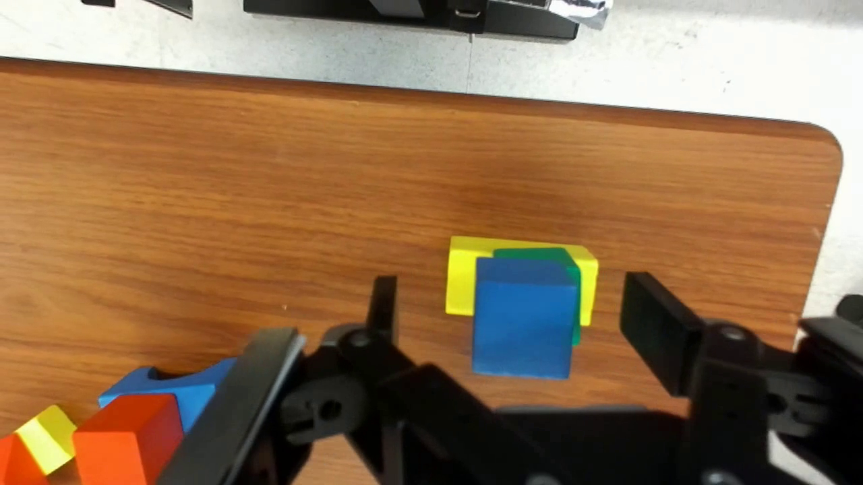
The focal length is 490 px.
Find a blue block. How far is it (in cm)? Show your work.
Location: (526, 298)
Edges: (522, 376), (528, 259)
Size in the image = sqrt((528 - 522)^2 + (376 - 259)^2) = 117 px
Physical size: about 4.1 cm
Distance from the camera = focal length * physical size / size in the image = 490 * 4.1 / 117 = 17.2 cm
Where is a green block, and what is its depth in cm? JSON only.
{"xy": [555, 254], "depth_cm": 19.9}
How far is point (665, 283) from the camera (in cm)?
22.9
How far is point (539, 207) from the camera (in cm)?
22.7
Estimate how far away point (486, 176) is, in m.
0.227
